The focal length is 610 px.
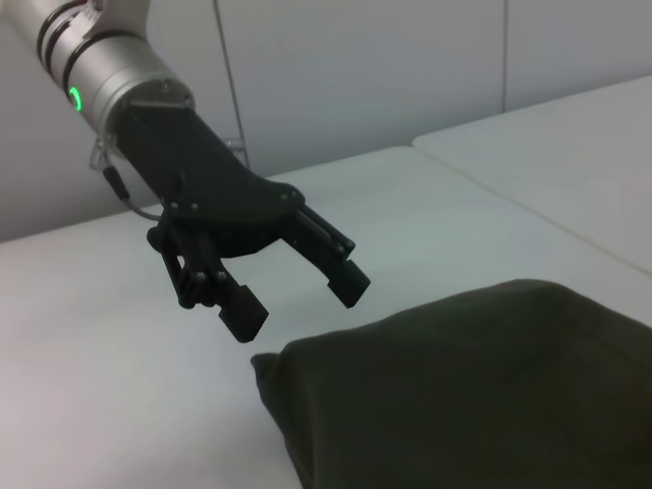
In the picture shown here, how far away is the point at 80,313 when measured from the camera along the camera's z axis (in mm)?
547

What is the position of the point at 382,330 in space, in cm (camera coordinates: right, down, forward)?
(3.7, 6.0, 44.4)

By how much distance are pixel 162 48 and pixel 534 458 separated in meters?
0.642

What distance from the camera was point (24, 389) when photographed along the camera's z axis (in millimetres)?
459

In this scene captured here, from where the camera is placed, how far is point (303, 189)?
0.738 m

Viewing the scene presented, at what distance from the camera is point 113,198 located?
32.38 inches

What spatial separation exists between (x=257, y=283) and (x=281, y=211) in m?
0.234

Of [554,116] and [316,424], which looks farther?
[554,116]

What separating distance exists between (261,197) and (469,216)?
0.341 meters

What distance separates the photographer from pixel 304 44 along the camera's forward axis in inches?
31.47

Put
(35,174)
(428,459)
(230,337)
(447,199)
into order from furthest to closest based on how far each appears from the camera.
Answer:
(35,174)
(447,199)
(230,337)
(428,459)

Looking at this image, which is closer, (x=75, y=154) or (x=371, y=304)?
(x=371, y=304)

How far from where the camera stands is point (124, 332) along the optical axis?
51.3 centimetres

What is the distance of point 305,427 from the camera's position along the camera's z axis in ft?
1.254

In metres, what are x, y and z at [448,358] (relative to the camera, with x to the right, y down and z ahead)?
(0.079, 0.075, 0.415)

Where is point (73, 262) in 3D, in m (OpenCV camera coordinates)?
(-0.264, 0.016, 0.638)

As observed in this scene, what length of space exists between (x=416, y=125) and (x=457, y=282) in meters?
0.430

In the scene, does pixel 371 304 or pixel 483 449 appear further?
pixel 371 304

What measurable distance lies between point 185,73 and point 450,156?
1.147 feet

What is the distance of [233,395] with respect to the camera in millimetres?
427

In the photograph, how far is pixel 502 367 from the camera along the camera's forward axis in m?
0.404

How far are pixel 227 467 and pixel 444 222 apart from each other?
34.1 cm

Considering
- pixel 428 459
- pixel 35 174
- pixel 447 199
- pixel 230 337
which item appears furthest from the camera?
pixel 35 174
